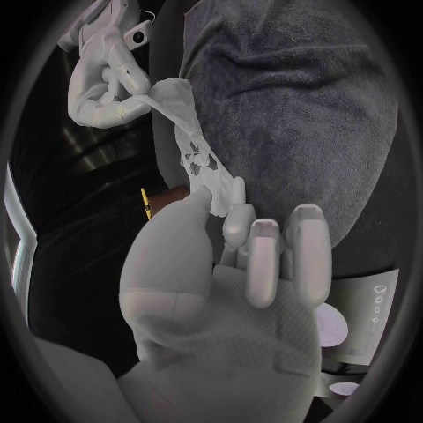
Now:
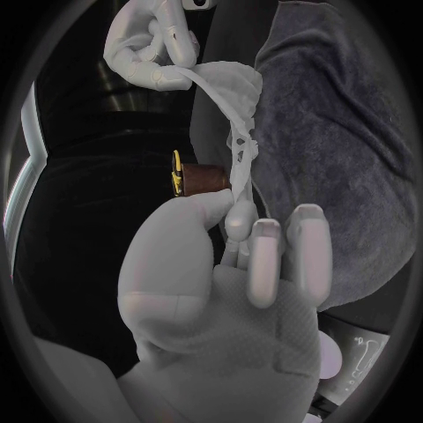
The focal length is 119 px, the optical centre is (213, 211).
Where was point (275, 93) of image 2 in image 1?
[197, 101]
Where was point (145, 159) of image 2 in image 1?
[128, 205]
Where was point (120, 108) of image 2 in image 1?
[94, 166]
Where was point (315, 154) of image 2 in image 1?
[236, 133]
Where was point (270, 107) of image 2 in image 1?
[198, 115]
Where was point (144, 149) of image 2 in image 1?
[124, 196]
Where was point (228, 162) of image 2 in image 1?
[187, 178]
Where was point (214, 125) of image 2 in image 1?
[170, 151]
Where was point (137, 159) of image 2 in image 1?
[121, 207]
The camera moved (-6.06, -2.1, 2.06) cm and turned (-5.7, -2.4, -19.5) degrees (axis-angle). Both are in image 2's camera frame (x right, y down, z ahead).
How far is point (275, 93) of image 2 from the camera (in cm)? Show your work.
In image 1: (197, 101)
Lens distortion: too large to triangulate
Depth: about 13.5 cm
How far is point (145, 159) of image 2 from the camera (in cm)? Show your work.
In image 1: (128, 205)
Lens distortion: too large to triangulate
Depth: about 81.1 cm
